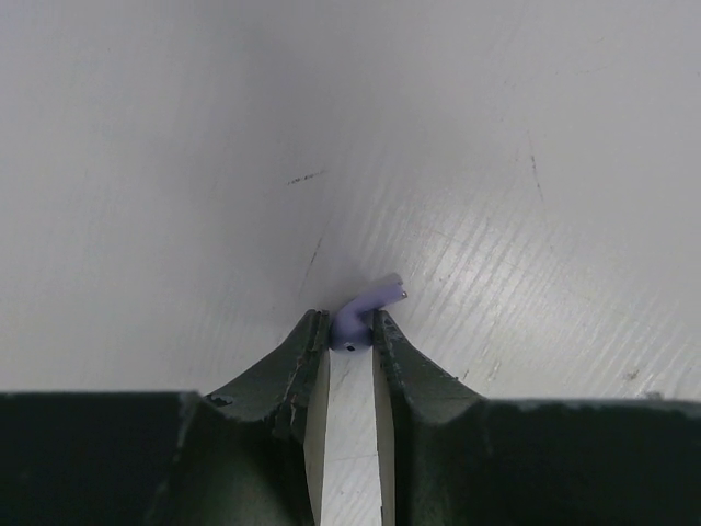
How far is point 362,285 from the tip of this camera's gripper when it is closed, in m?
0.013

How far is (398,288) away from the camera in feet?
0.472

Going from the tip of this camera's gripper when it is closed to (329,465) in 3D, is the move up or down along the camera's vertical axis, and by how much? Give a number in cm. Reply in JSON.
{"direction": "down", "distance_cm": 6.0}

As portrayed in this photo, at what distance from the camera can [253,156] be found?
0.134m

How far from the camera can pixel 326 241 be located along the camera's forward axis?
14.2 cm

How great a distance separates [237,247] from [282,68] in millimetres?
57

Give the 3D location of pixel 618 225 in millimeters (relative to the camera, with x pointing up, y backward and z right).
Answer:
(14, -141, 88)

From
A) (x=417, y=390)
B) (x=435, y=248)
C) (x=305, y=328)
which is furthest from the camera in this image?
(x=435, y=248)

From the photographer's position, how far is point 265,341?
6.02 inches

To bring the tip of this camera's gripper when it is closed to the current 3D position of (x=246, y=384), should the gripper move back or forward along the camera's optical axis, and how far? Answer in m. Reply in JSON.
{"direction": "back", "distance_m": 0.067}

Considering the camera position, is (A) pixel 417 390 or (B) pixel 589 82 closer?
(A) pixel 417 390

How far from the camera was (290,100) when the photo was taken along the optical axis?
0.129 m

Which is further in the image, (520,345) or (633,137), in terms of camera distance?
(520,345)

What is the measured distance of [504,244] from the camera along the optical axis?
14.3cm

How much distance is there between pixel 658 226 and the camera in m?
0.141

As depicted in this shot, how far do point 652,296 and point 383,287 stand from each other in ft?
0.308

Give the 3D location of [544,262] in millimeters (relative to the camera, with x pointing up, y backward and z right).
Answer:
(2, -144, 65)

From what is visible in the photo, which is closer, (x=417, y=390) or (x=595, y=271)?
(x=417, y=390)

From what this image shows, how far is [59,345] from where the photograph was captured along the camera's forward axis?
0.504 ft

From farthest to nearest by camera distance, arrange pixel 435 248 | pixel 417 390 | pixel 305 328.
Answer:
1. pixel 435 248
2. pixel 305 328
3. pixel 417 390

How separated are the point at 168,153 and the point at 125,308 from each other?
0.056 m

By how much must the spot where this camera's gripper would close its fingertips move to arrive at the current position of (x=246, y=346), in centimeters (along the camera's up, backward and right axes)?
(-1.0, -0.4, -3.7)

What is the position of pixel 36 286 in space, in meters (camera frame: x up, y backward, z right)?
(-0.007, -0.147, -0.109)

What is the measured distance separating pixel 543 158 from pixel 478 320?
2.27 inches

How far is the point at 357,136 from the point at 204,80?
49mm

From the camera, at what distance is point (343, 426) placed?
6.44 inches
